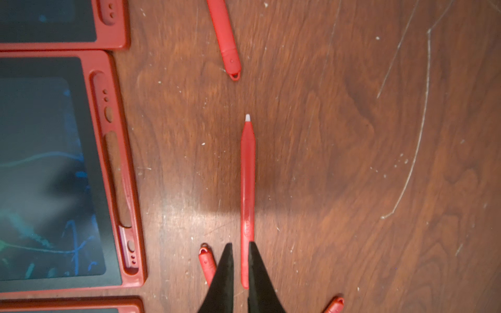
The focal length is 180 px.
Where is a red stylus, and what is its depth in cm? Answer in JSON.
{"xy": [248, 144], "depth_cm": 10.4}
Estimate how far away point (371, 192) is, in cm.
12.1
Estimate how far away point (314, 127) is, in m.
0.110
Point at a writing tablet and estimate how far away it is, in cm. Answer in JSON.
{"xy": [66, 242], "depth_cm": 11.4}
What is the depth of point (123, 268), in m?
0.120
